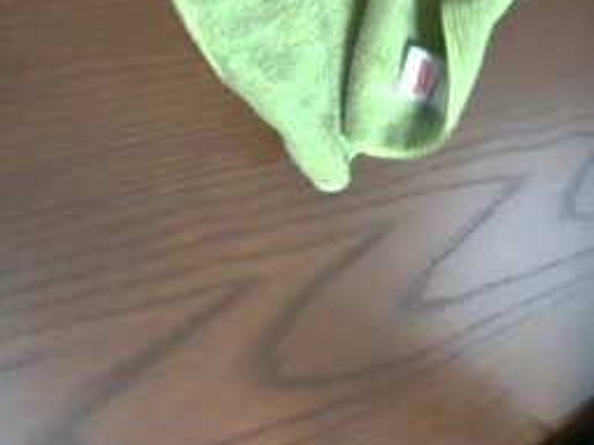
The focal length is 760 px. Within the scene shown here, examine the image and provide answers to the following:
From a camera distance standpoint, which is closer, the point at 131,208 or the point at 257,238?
the point at 131,208

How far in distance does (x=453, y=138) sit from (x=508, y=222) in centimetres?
7.7

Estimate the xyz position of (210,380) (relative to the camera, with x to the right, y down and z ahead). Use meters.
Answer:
(-0.038, 0.068, 0.331)

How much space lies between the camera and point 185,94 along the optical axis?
0.949 ft

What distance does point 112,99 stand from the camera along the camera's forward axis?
27.0cm

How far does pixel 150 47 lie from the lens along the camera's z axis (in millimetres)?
275

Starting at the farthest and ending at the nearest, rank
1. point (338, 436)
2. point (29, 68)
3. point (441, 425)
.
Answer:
point (441, 425) → point (338, 436) → point (29, 68)

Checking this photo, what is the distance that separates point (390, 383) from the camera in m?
0.409

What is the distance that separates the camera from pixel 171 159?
0.959 feet

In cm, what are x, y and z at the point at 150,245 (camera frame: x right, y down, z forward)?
(-5.8, 0.9, 29.5)

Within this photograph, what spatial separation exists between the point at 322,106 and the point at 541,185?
0.663 ft

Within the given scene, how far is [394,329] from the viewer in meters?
0.402

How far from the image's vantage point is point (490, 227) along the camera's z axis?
0.435 metres

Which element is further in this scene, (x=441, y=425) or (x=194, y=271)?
(x=441, y=425)

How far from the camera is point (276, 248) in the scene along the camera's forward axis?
1.106 ft

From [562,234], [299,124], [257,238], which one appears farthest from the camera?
[562,234]

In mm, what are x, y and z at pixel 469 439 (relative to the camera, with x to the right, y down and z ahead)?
(103, 129, 468)

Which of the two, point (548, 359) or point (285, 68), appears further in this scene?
point (548, 359)

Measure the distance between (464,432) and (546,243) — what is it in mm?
125

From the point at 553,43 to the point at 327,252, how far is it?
0.629ft

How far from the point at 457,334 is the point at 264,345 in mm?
140

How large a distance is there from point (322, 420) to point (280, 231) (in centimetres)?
10.6

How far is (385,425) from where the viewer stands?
1.358 ft
